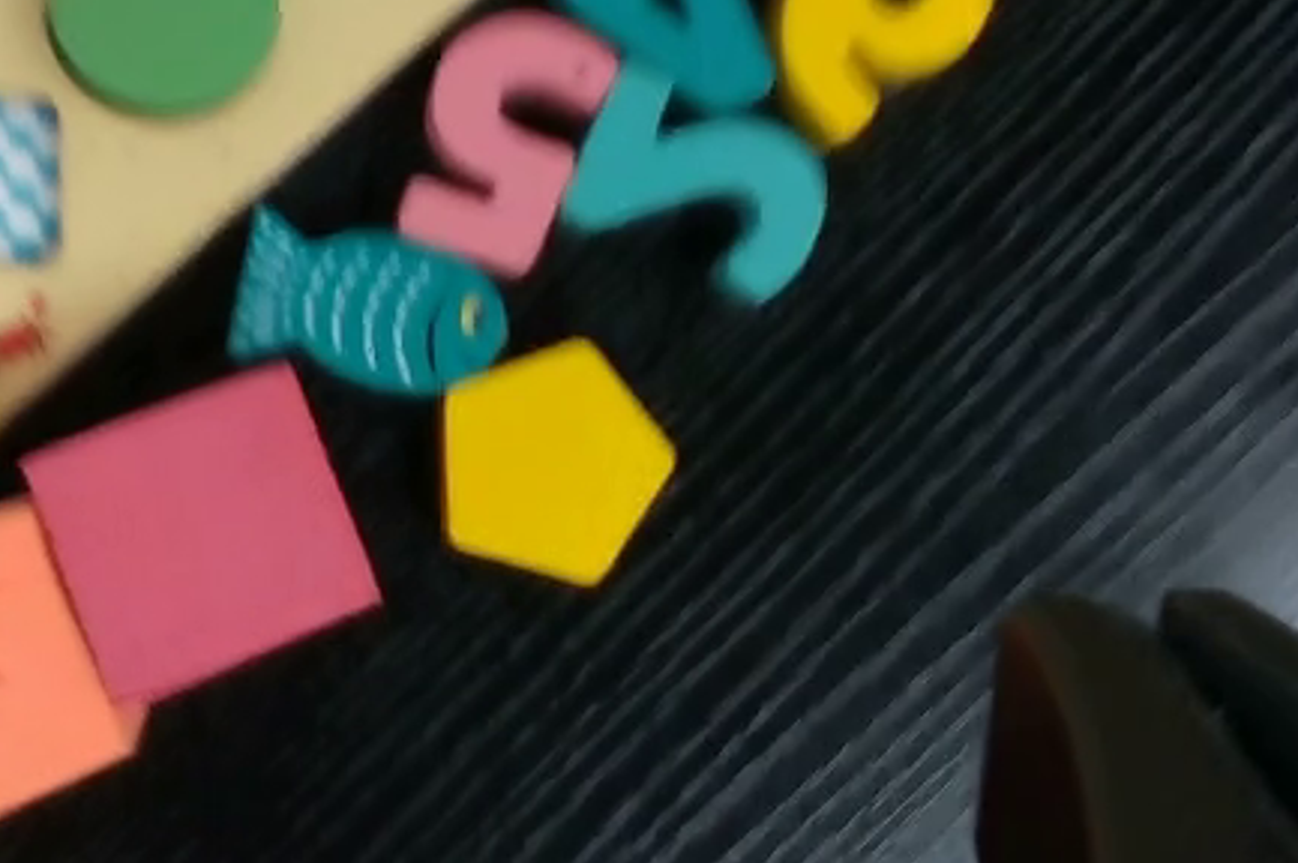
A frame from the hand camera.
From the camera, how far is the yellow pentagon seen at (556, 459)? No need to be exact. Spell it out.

two hundred sixty-four millimetres

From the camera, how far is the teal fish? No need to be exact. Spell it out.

two hundred sixty-five millimetres

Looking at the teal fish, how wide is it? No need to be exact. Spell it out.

twenty-three millimetres

